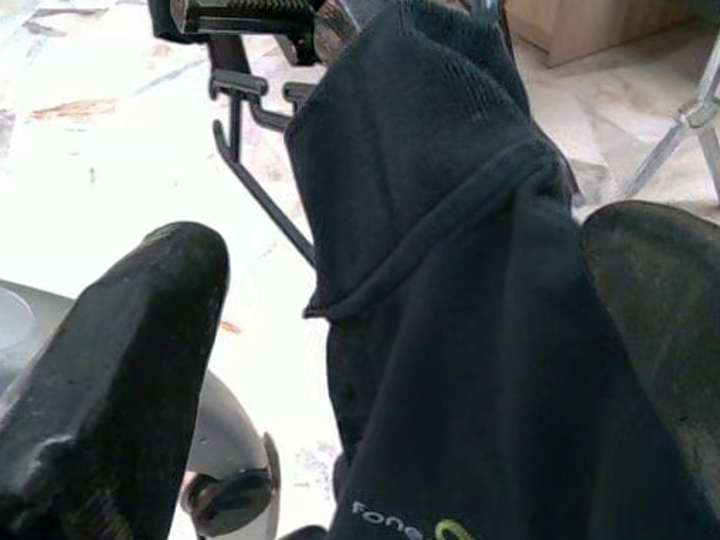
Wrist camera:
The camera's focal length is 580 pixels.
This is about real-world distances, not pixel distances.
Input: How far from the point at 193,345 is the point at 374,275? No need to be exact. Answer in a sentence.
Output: The estimated distance from the point at 193,345 to the point at 374,275 is 11 cm.
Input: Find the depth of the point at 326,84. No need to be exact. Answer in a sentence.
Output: Looking through the camera, the point at 326,84 is about 20 cm away.
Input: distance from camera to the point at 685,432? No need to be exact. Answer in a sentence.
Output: From the viewpoint of this photo, the point at 685,432 is 8 cm away.
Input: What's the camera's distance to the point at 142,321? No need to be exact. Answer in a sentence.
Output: The camera is separated from the point at 142,321 by 7 cm.
